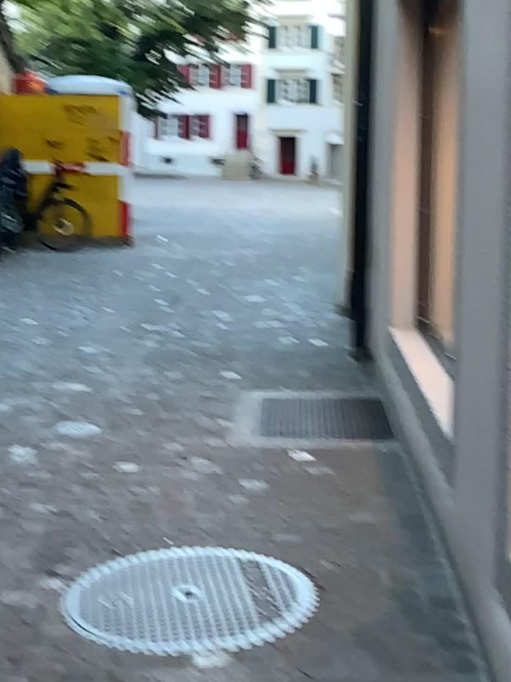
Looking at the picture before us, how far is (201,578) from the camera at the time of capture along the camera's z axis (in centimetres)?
358

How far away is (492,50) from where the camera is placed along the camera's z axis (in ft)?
9.44

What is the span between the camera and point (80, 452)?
4959 millimetres

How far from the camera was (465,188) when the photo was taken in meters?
3.21

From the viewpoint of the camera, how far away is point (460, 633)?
314 cm

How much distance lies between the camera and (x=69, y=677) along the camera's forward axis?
2939mm

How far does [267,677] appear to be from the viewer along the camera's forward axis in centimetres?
294
